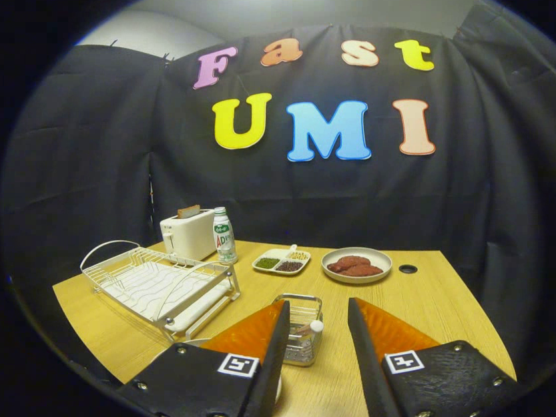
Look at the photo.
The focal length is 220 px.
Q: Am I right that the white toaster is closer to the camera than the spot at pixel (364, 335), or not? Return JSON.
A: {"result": false}
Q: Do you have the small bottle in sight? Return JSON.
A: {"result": true}
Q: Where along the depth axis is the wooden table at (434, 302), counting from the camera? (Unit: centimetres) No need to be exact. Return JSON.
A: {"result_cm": 34}
